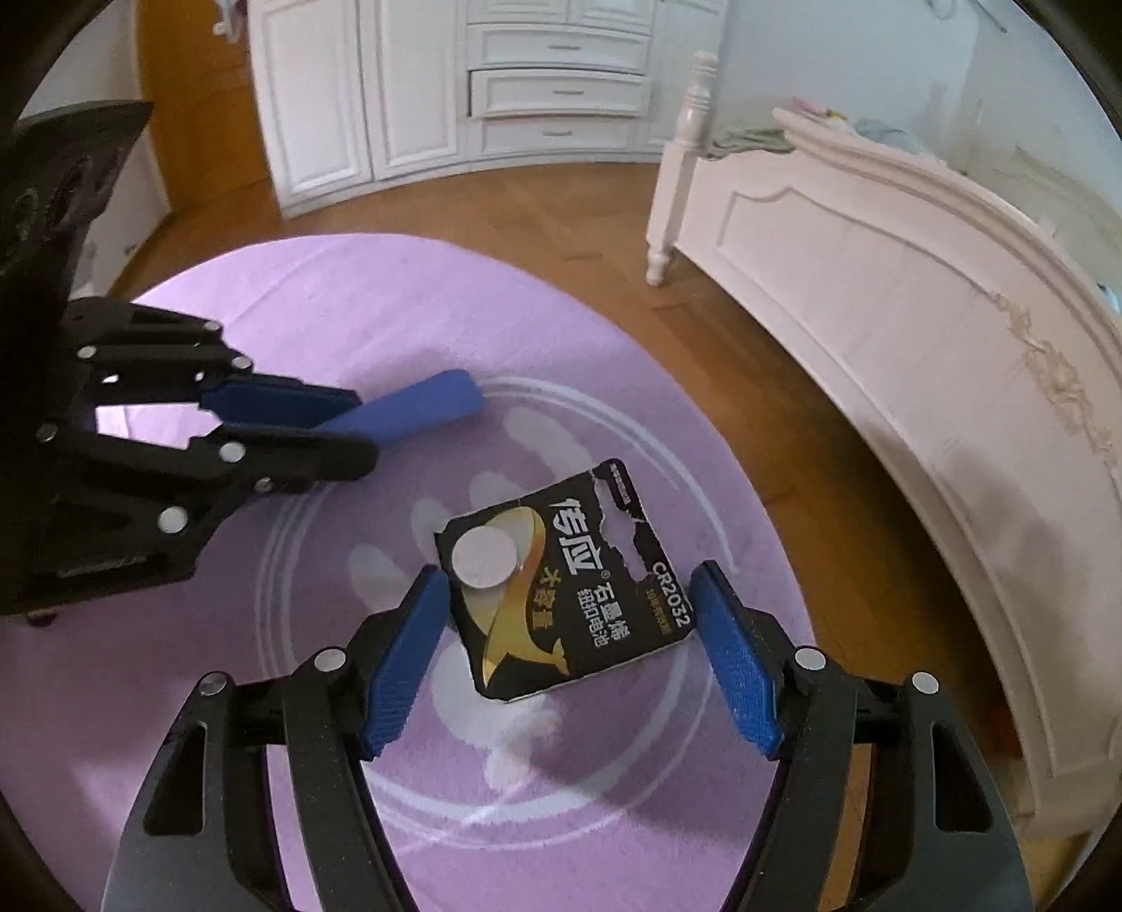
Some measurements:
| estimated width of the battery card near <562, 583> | 6.4 centimetres. |
